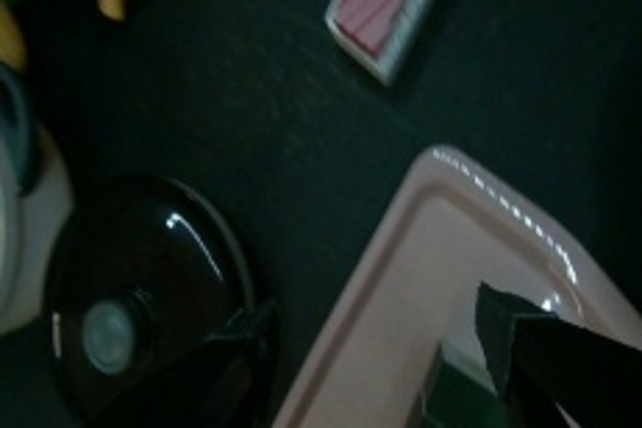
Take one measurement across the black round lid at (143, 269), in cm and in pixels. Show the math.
Actual size ≈ 9.9 cm
Endpoints: (51, 330), (221, 219)
Size in the image = √((221 - 51)² + (330 - 219)²) = 203 px
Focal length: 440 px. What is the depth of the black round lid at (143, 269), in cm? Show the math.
Depth = focal length × actual size / size in the image = 440 × 9.9 / 203 = 21.5 cm
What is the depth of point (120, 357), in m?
0.192
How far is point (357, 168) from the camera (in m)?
0.222
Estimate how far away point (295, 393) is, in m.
0.233
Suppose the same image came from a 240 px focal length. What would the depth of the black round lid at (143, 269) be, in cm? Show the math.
Depth = focal length × actual size / size in the image = 240 × 9.9 / 203 = 11.7 cm
